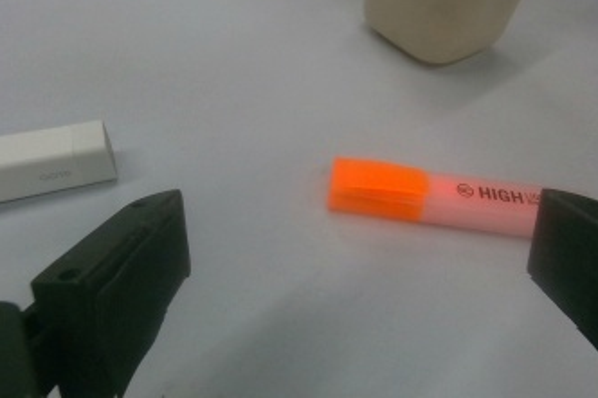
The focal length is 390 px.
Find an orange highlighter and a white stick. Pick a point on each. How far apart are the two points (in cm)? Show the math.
Orange highlighter: pixel (431, 199), depth ≈ 16.3 cm
White stick: pixel (24, 164), depth ≈ 14.7 cm
Difference across the image ≈ 15.9 cm
Depth difference = 16.3 - 14.7 = 1.6 cm
Total distance = √(difference across the image² + depth difference²) = √(15.9² + 1.6²) = 16.0 cm
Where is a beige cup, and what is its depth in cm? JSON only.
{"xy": [443, 8], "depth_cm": 22.0}
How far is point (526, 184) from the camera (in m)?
0.19
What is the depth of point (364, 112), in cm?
21.8
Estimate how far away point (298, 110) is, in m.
0.21
